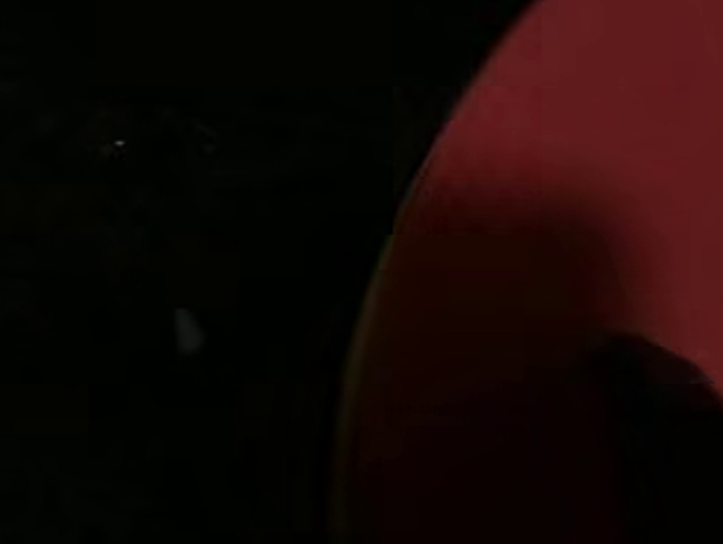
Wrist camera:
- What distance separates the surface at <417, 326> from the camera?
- around 3.8 in
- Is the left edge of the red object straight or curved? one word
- Curved
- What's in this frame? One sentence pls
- A very dark view with a large, smooth, curved-edged object partly in shadow on the right and a few faint spots on the left.
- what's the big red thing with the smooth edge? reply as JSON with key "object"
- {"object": "unclear, a smooth red surface with a curved edge, partly in shadow"}
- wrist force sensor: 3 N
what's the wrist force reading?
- 3 N
